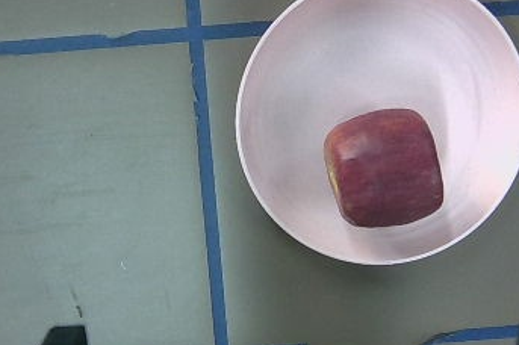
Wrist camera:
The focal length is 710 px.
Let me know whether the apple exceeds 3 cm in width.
yes

